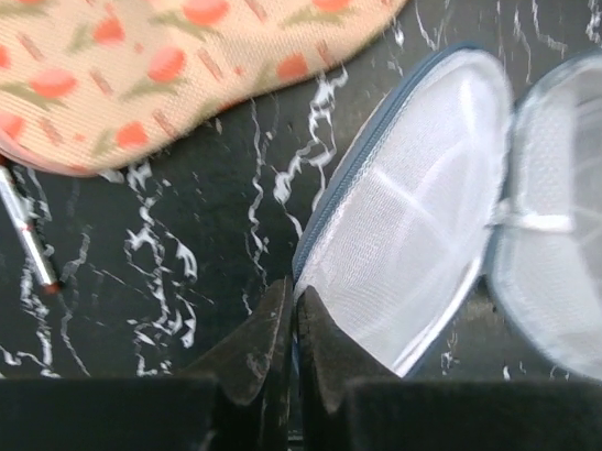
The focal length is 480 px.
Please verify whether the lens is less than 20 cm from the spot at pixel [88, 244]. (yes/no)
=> no
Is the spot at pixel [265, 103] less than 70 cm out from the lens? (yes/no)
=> yes
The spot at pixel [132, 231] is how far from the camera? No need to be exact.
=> about 35 cm
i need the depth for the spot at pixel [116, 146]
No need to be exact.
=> about 31 cm
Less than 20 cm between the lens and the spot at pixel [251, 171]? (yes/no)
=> no
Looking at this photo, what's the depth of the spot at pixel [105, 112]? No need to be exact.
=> about 31 cm
